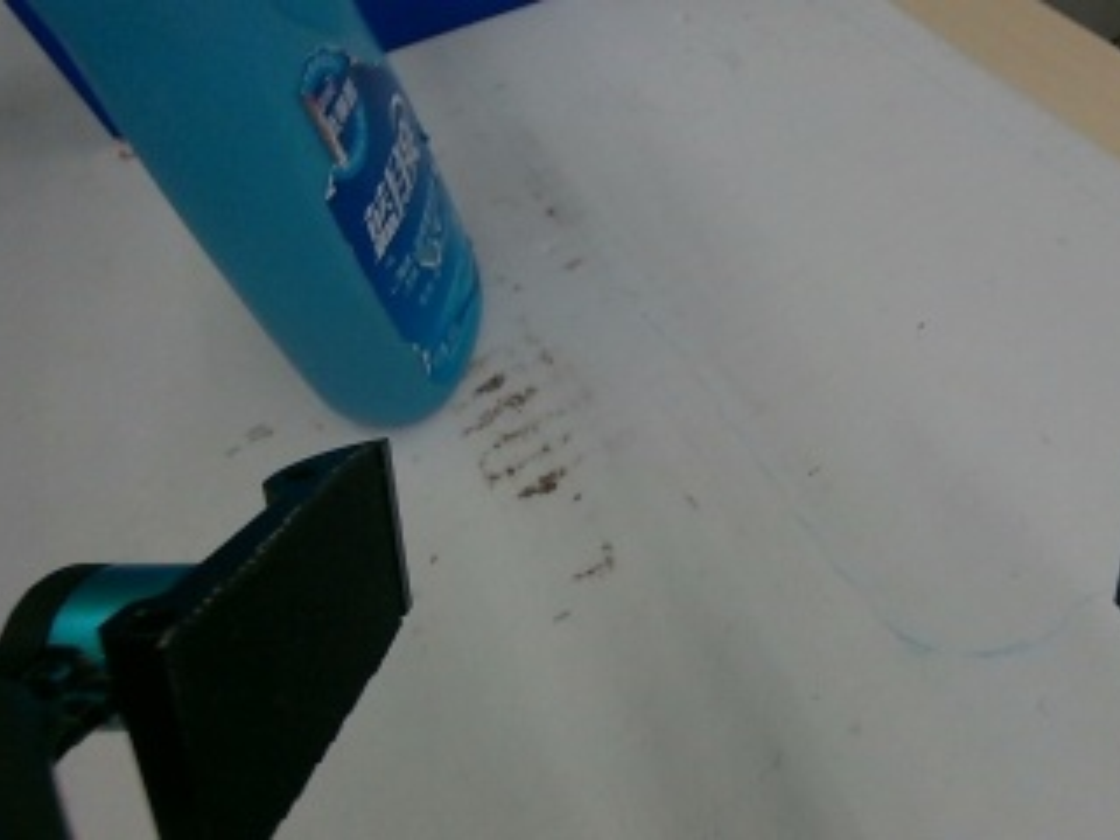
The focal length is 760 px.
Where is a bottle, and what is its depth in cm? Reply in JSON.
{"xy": [250, 92], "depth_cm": 16.0}
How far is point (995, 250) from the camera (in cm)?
28.6
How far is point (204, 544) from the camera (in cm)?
23.7
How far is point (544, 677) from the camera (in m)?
0.21
